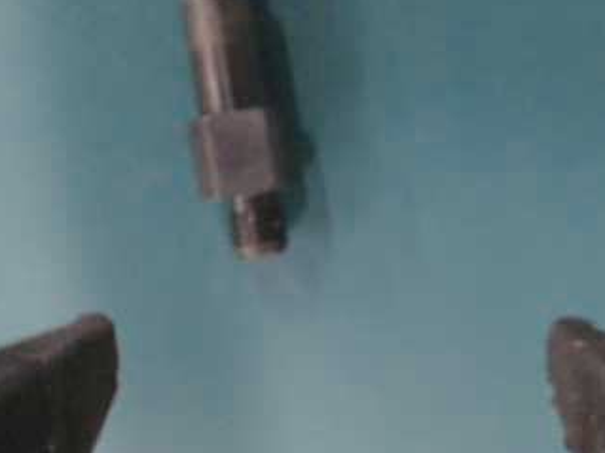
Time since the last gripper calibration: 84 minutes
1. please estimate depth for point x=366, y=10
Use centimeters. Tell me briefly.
23.4 cm.
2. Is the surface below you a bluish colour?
Yes, the surface is blue-green.
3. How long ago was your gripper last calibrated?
84 minutes ago
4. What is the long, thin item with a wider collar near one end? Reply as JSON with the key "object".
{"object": "bolt or threaded rod with a nut"}
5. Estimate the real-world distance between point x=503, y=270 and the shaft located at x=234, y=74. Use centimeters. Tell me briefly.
About 6.4 cm.
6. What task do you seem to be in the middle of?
Reaching for a metal part
